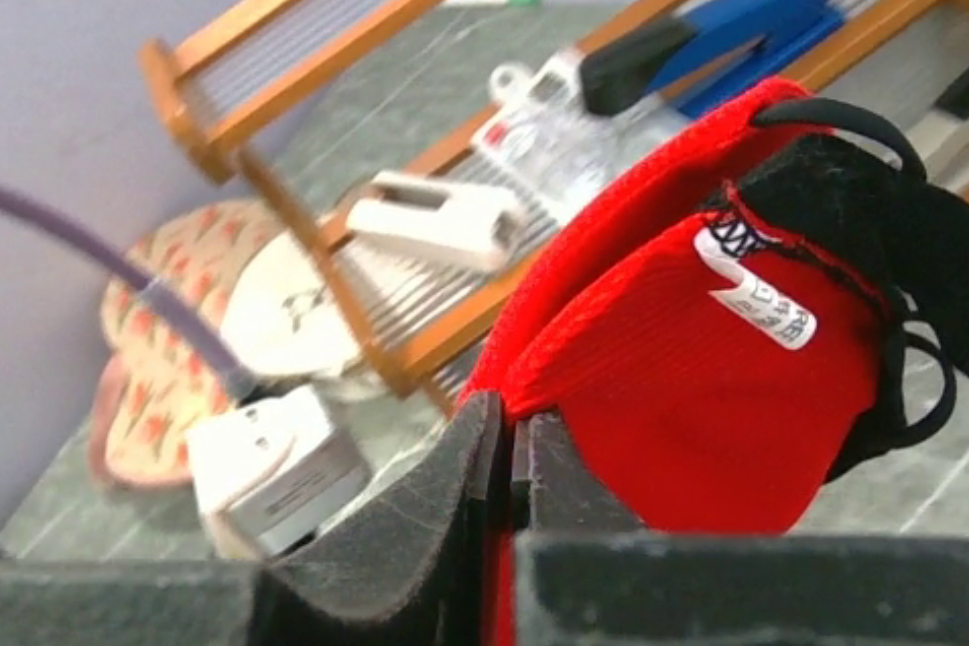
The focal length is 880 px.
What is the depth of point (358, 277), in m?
0.491
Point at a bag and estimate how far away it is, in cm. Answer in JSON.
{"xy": [716, 313], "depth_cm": 14.9}
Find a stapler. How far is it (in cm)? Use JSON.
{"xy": [441, 222], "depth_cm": 45.9}
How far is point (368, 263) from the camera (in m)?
0.502
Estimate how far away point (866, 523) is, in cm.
46.9
